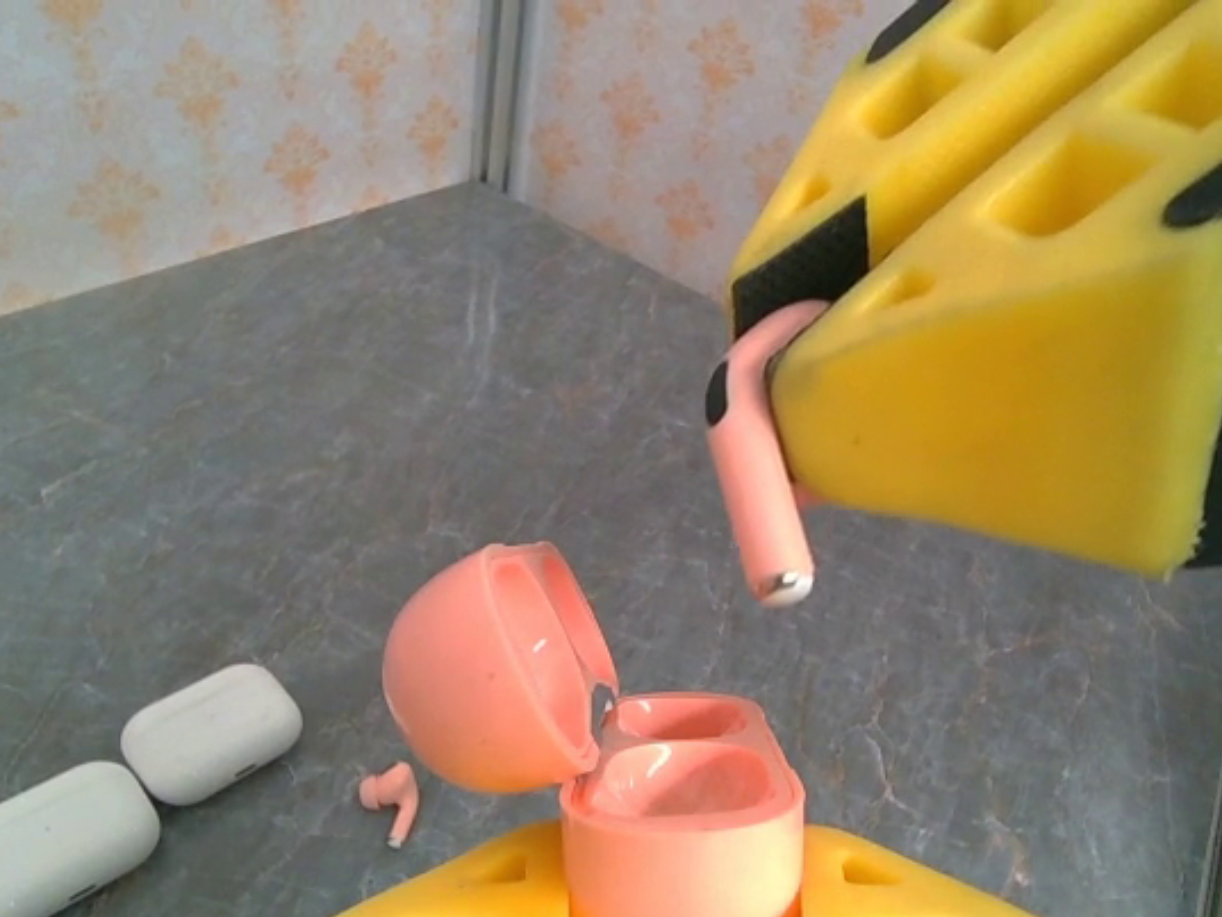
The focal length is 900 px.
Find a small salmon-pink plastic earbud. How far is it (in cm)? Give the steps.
Pixel: (394, 786)
Opposite edges: (378, 774), (411, 824)
Apparent size = sqrt((411 - 378)^2 + (824 - 774)^2) = 60 px
True size: about 2.3 cm
Depth = focal length * true size / apparent size = 900 * 2.3 / 60 = 34.5 cm
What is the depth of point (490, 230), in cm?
73.1
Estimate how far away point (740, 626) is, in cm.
46.7
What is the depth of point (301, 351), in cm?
55.8
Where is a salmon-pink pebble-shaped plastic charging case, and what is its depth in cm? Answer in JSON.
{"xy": [688, 802], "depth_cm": 7.8}
